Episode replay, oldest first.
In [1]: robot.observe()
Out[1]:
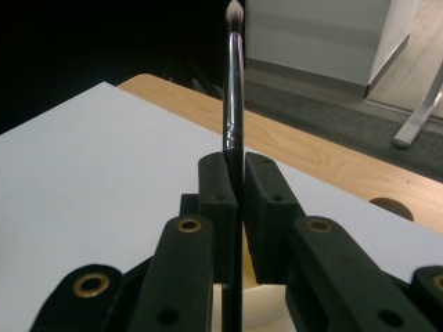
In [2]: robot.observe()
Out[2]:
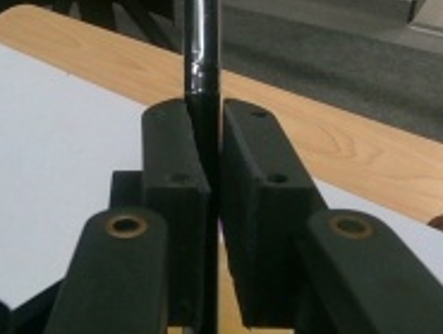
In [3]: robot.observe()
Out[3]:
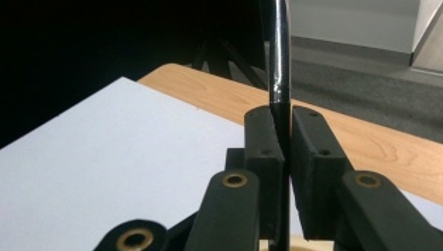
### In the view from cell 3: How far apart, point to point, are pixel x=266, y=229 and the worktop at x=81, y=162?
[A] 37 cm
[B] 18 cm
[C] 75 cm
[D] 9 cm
[A]

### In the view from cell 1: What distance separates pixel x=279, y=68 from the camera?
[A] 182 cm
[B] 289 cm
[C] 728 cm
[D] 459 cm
[A]

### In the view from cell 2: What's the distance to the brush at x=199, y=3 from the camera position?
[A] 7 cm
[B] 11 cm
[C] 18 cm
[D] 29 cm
[B]

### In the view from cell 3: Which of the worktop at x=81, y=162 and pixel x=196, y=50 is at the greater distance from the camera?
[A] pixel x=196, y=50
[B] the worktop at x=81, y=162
[A]

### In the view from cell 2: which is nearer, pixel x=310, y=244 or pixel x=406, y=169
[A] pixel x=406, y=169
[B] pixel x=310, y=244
[B]

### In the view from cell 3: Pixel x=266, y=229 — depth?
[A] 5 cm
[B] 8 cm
[B]

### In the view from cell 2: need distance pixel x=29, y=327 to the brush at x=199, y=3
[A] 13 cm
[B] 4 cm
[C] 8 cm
[C]

